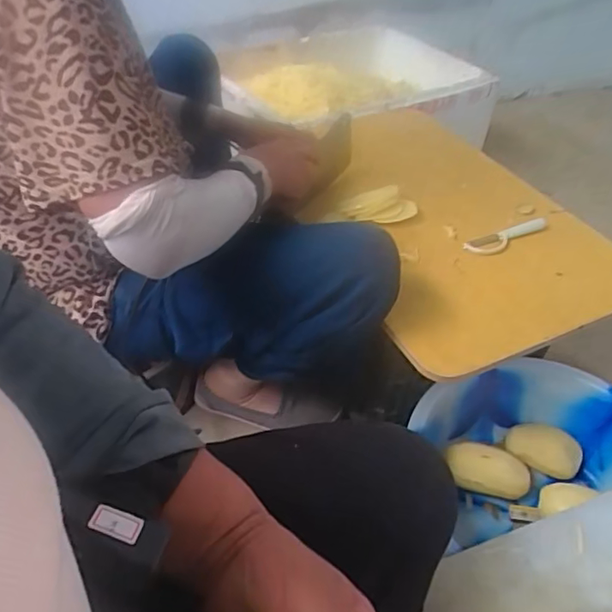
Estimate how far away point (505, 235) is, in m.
0.807
